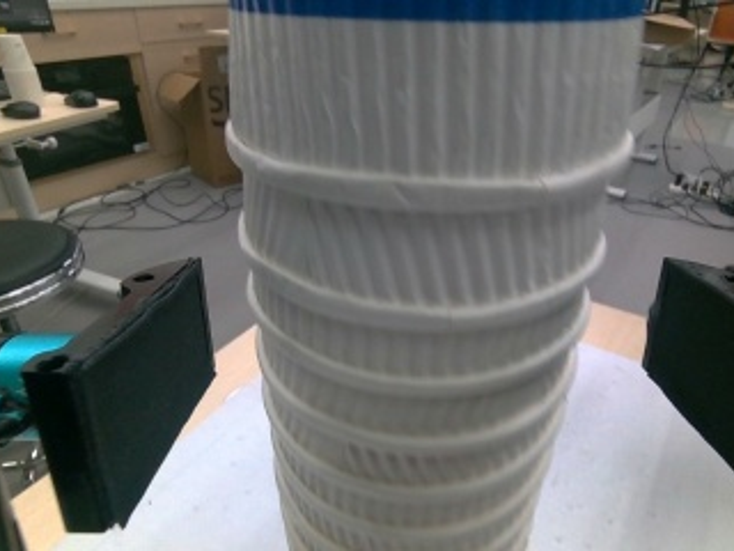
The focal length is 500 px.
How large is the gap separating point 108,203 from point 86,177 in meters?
0.166

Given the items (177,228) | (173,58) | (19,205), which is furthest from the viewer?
(173,58)

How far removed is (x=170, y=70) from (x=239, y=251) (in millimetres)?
1219

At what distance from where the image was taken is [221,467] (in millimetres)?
383

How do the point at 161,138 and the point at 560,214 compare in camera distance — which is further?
the point at 161,138

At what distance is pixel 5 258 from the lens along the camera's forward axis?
35.22 inches

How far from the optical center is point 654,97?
2.721 m

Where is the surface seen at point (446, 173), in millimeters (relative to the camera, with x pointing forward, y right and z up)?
(63, 10, 13)

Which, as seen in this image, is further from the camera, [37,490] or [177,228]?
[177,228]

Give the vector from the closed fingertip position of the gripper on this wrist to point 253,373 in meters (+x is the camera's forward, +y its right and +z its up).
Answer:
(0.362, -0.120, -0.085)

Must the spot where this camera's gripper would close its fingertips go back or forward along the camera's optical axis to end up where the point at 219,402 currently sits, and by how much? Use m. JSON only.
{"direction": "forward", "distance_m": 0.329}

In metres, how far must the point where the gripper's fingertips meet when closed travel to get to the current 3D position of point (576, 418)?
0.371

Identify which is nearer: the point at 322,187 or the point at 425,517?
the point at 322,187

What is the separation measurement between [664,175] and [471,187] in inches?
125.62

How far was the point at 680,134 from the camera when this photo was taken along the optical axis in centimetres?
335.3

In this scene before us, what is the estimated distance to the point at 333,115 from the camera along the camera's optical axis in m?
0.063

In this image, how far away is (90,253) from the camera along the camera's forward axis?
77.41 inches

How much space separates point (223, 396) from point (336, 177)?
42.2cm

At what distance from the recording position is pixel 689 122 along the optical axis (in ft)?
11.707

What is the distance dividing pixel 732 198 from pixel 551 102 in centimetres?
292.8

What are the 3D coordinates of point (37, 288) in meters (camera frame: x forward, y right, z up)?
(0.863, -0.561, -0.021)

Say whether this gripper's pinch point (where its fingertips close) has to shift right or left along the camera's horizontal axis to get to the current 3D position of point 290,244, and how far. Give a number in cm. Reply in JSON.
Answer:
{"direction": "left", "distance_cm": 2.5}

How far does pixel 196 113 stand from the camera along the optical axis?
2.451 metres

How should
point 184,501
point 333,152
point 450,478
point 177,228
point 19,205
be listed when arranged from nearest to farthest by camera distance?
point 333,152, point 450,478, point 184,501, point 19,205, point 177,228

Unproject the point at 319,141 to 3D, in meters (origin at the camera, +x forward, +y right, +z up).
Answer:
(0.065, -0.006, 0.018)

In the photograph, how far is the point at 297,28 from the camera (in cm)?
6.1
